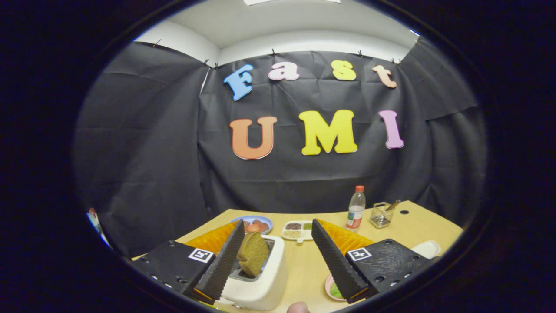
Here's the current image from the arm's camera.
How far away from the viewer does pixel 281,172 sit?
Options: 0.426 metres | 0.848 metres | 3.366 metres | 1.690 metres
0.848 metres
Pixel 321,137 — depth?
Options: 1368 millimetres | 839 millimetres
839 millimetres
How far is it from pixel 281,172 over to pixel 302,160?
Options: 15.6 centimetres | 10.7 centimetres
15.6 centimetres
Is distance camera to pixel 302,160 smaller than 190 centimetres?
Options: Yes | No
Yes
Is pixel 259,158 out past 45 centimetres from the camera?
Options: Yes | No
Yes
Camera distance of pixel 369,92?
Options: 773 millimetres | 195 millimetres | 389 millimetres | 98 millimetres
773 millimetres
